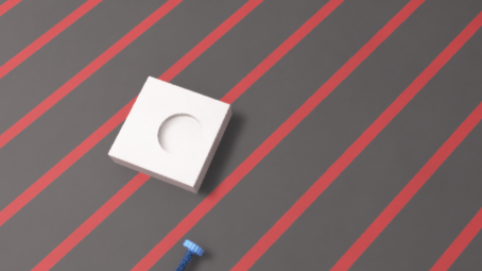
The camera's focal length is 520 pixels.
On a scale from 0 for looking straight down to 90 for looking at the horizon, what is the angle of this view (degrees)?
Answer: 22°
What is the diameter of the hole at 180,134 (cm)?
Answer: 3cm
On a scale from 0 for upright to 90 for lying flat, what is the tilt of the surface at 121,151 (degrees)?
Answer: 89°
